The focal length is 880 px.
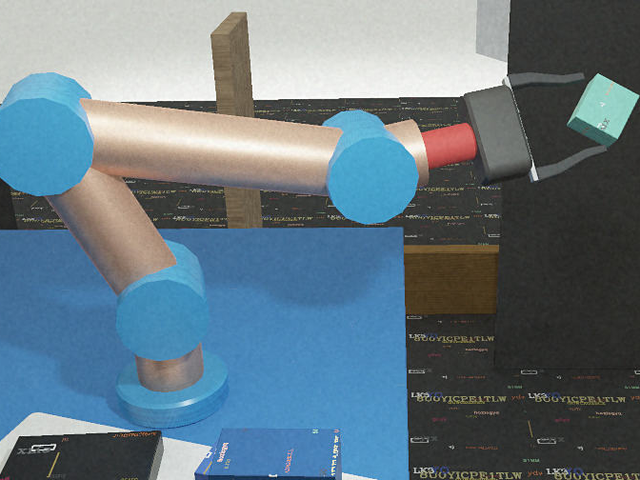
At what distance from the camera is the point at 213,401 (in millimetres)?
1080

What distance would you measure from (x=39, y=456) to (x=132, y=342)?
15.8 centimetres

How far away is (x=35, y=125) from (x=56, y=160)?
0.136 feet

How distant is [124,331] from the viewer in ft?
3.322

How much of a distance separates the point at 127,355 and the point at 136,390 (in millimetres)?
150

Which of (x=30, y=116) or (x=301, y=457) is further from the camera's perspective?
(x=30, y=116)

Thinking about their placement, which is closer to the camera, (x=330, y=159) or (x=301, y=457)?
(x=301, y=457)

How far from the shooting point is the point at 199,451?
1.021 m

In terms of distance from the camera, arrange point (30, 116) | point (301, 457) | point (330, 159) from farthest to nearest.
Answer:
point (330, 159) > point (30, 116) > point (301, 457)

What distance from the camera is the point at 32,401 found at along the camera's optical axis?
113.2 centimetres

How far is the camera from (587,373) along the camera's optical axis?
98.27 inches

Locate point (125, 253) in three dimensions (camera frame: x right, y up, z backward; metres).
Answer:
(-0.218, -0.015, -0.994)

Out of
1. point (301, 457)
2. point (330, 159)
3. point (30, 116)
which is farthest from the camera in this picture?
point (330, 159)

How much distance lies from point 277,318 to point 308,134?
382 mm

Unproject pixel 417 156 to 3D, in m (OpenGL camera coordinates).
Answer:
(0.113, 0.096, -1.019)

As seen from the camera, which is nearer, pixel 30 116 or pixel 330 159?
pixel 30 116

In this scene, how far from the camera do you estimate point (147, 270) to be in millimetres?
1009

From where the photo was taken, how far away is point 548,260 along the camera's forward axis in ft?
7.813

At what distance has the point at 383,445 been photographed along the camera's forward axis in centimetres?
101.8

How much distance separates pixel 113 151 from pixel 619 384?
189.5cm

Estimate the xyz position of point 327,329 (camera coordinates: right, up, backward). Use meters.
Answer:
(0.010, -0.128, -1.267)

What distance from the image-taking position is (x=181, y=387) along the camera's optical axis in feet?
3.532

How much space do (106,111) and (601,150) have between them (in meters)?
0.580
